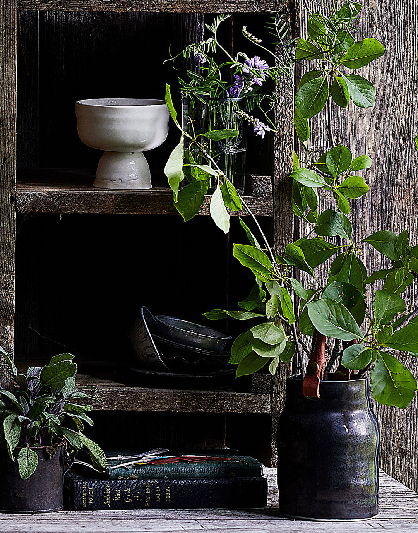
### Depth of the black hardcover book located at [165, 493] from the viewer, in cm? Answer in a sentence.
The black hardcover book located at [165, 493] appears at a camera distance of 105.6 centimeters.

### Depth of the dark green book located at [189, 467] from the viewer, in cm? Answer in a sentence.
The dark green book located at [189, 467] appears at a camera distance of 107.2 centimeters.

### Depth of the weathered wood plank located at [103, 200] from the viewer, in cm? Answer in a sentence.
The weathered wood plank located at [103, 200] appears at a camera distance of 110.8 centimeters.

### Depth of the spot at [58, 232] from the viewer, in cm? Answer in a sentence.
The spot at [58, 232] appears at a camera distance of 132.8 centimeters.

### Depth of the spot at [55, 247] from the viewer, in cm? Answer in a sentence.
The spot at [55, 247] appears at a camera distance of 132.8 centimeters.

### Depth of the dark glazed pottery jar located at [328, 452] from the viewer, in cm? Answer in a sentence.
The dark glazed pottery jar located at [328, 452] appears at a camera distance of 101.0 centimeters.

